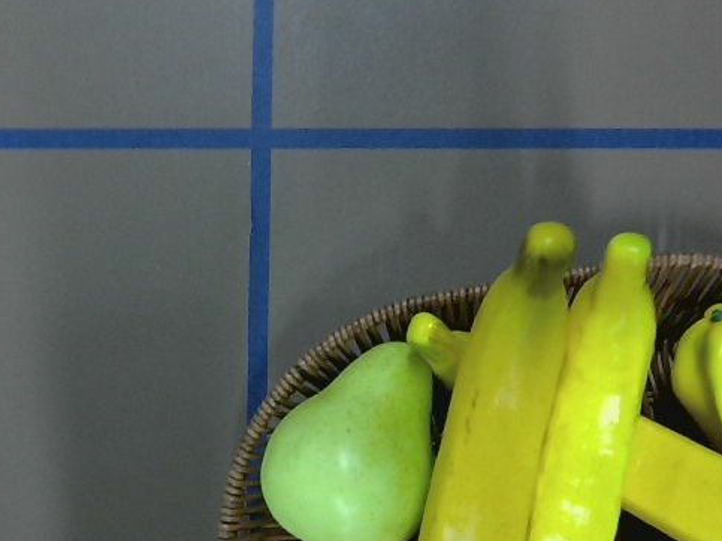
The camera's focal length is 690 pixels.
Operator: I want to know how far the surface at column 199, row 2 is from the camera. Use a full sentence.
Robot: The surface at column 199, row 2 lies at roughly 0.348 meters from the camera.
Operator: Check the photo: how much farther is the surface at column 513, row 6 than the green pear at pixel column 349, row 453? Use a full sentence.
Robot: The surface at column 513, row 6 sits deeper in the scene than the green pear at pixel column 349, row 453, by 0.093 meters.
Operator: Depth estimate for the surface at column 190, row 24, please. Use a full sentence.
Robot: The range from the camera to the surface at column 190, row 24 is 0.348 meters.
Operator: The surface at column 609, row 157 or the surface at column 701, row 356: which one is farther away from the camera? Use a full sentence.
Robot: Of the pair the surface at column 609, row 157 and the surface at column 701, row 356, the one farther out is the surface at column 609, row 157.
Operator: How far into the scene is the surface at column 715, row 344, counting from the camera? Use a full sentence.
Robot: Along the camera's viewing axis, the surface at column 715, row 344 is 0.279 meters out.
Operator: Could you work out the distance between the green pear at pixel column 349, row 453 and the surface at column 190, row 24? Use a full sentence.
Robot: The vector from the green pear at pixel column 349, row 453 to the surface at column 190, row 24 has a length of 0.226 meters.
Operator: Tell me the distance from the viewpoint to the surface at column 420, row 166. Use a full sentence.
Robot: The surface at column 420, row 166 appears at a camera distance of 0.346 meters.
